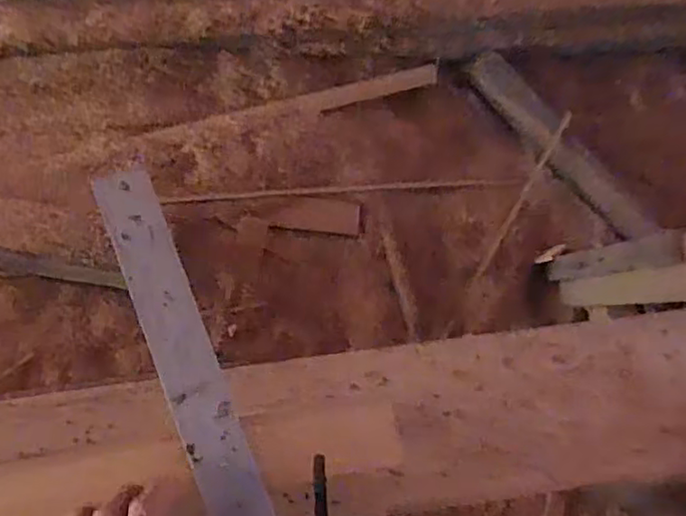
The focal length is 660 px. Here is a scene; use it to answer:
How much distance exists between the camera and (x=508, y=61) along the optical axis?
143.7 centimetres

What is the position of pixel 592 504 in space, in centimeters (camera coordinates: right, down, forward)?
(52.1, 52.8, 140.2)

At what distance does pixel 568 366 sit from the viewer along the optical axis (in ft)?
2.013

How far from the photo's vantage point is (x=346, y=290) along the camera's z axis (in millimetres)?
1301

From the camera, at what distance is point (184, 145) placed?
1255mm

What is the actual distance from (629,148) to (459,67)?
598 millimetres

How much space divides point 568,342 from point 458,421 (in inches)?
4.93

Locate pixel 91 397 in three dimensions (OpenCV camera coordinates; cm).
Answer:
(-21.1, 11.6, 51.5)

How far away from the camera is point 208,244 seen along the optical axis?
1.261m

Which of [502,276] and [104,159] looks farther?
[502,276]

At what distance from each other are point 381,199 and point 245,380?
2.817 ft

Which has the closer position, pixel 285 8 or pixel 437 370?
pixel 437 370

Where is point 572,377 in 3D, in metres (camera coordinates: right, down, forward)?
(0.203, 0.112, 0.612)

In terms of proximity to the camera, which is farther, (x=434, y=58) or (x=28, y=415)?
(x=434, y=58)

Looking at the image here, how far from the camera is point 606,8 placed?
5.908ft

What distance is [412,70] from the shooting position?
4.498 feet

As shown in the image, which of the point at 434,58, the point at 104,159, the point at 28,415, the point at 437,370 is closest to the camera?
the point at 28,415

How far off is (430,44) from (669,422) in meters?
0.925

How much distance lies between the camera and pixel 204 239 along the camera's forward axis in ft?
4.132

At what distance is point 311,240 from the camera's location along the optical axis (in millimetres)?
1282

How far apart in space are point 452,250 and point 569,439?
811 millimetres

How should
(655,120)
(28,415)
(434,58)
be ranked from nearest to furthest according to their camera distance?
(28,415) < (434,58) < (655,120)

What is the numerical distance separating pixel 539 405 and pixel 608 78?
4.542 ft
